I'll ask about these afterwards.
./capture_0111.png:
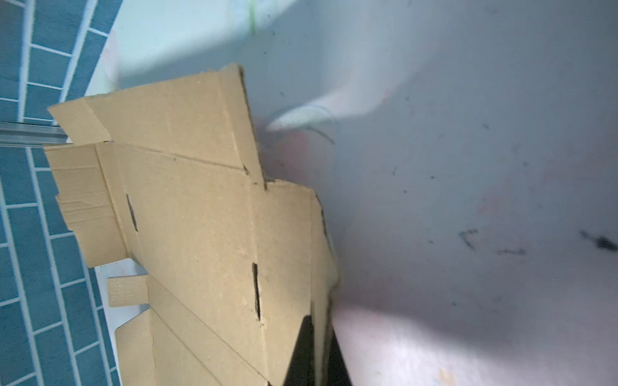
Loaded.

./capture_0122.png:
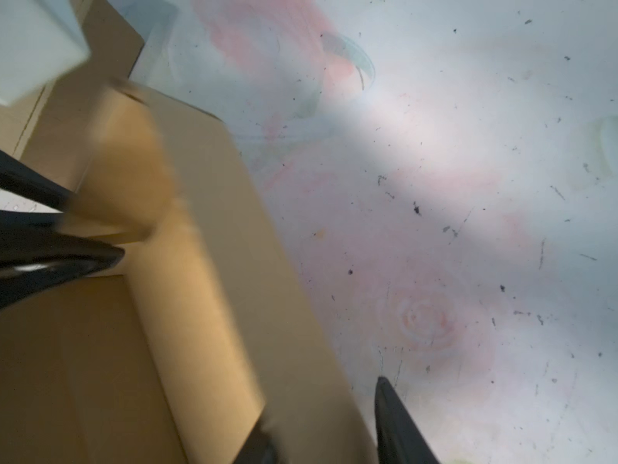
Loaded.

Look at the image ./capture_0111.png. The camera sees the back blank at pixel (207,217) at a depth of 13.9 centimetres.
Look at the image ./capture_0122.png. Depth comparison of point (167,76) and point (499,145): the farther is point (167,76).
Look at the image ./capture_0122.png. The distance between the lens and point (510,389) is 14.7 centimetres.
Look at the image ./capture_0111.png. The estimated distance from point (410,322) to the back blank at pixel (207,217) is 12.5 centimetres.
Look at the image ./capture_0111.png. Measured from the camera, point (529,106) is 6.6 centimetres away.
